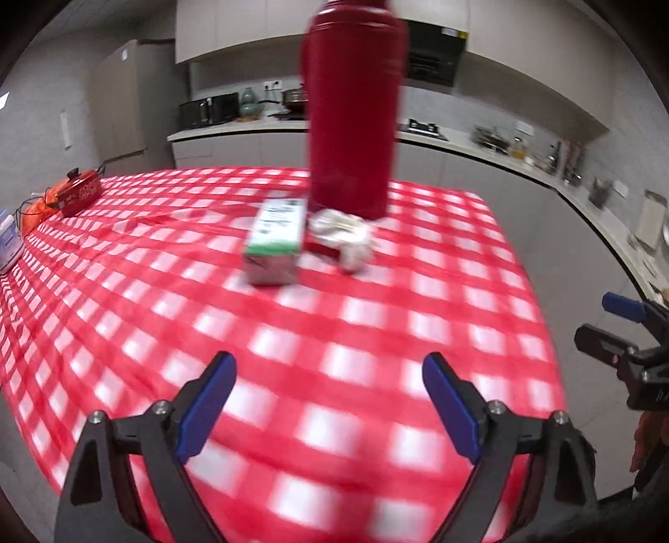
Would the crumpled white tissue go between two walls 30 mm apart?
Options: No | Yes
No
What's the camera's distance to the green-and-white carton?
Options: 247 mm | 399 mm
247 mm
What depth does the camera see the crumpled white tissue at?
Options: 497 mm | 263 mm | 942 mm | 1782 mm
263 mm
